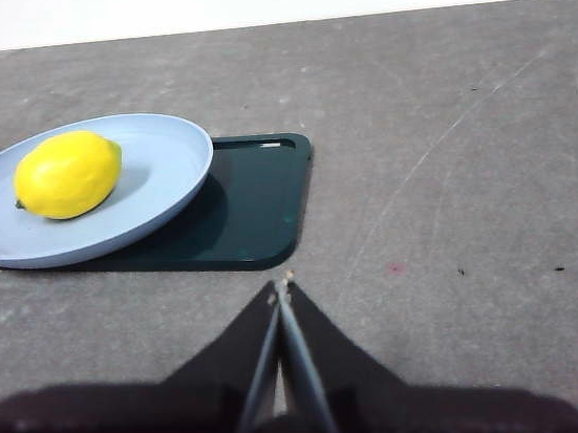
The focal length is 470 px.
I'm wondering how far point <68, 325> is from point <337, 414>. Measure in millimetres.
Straight line: 257 millimetres.

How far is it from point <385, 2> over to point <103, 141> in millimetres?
Roughly 505 millimetres in a straight line.

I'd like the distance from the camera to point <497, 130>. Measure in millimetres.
It's about 395 millimetres away.

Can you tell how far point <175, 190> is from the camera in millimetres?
Approximately 361 millimetres.

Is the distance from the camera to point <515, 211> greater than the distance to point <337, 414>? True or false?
true

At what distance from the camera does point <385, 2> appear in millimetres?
Approximately 686 millimetres.

